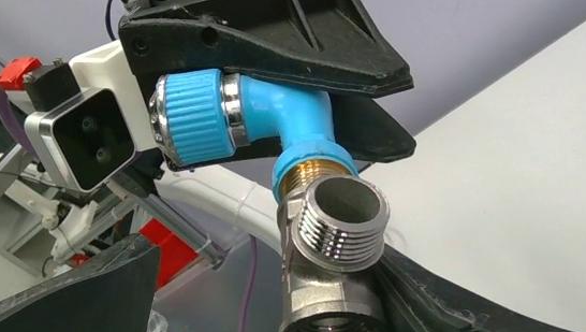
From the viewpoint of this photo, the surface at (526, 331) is 7 centimetres away.
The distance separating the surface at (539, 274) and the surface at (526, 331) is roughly 49 centimetres.
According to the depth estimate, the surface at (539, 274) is 50 centimetres from the camera.
